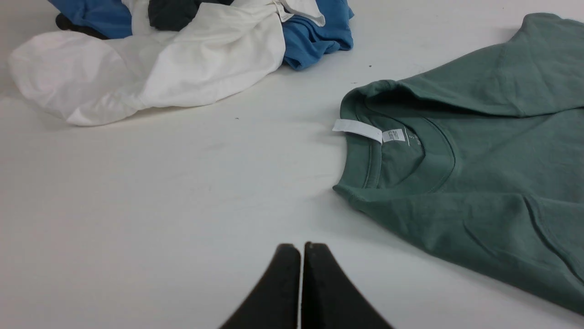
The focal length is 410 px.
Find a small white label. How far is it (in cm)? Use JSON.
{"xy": [349, 126], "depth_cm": 37.5}
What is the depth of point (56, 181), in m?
0.345
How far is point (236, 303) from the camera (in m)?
0.259
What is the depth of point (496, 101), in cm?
37.9
